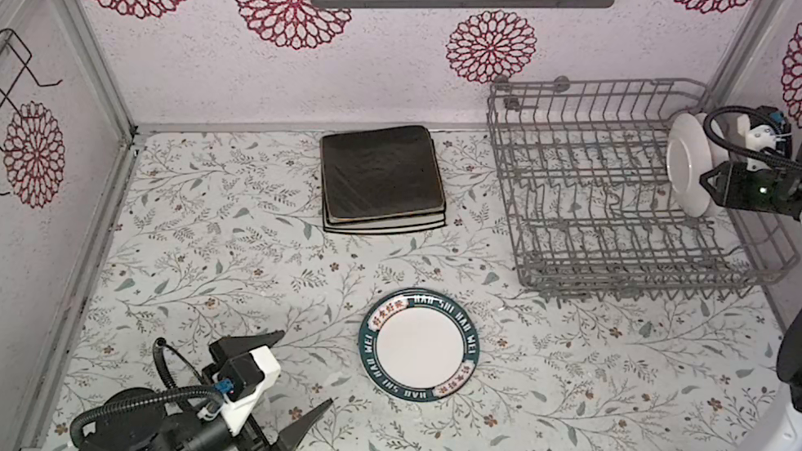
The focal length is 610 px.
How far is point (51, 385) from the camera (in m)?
0.919
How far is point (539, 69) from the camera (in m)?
1.185
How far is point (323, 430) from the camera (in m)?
0.856
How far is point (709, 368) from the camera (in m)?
0.917
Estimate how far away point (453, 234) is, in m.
1.072
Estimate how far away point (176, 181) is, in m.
1.156
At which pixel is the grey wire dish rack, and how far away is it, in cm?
(584, 167), 118.0 cm
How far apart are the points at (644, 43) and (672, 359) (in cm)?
57.5
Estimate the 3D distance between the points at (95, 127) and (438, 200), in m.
0.684
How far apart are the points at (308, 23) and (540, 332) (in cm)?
66.7
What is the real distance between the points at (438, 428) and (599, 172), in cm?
58.5
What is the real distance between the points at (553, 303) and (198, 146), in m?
0.736
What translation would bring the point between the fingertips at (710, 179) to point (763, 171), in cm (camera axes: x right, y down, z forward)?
1.1, -0.9, -11.7
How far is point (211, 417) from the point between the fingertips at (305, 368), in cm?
13.2
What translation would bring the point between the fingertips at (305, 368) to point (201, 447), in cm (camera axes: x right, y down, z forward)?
-8.7, 4.8, -9.4
